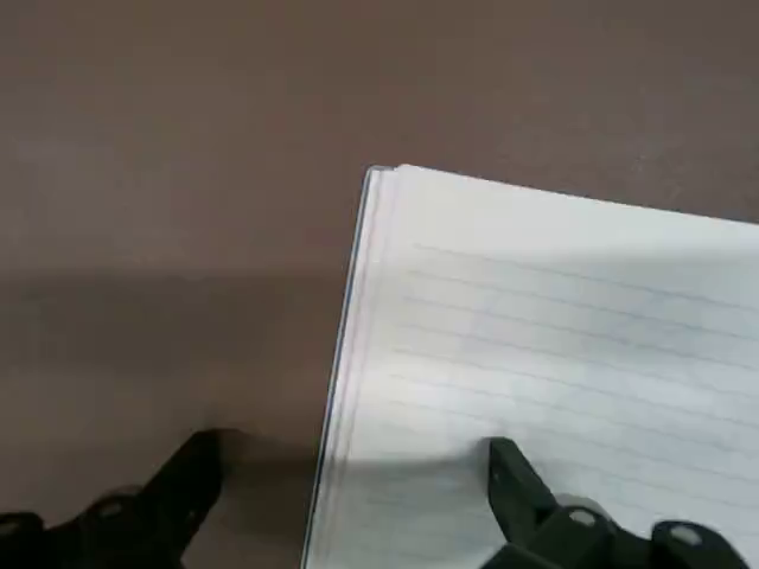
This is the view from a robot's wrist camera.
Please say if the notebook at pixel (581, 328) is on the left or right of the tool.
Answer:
right
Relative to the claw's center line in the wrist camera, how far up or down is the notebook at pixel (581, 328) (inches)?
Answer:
1.6 up
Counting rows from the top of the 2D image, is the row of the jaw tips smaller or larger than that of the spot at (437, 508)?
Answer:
smaller
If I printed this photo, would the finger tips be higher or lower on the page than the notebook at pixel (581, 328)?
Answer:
lower
